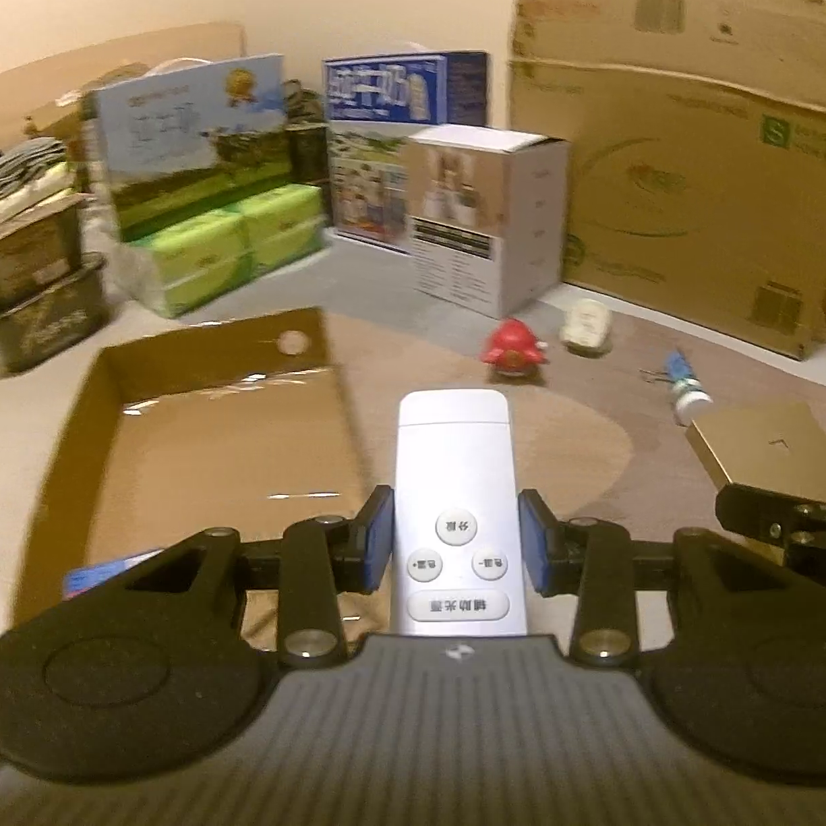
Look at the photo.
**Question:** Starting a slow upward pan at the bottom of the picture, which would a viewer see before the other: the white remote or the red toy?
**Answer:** the white remote

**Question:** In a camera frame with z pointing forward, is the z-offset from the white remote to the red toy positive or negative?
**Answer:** positive

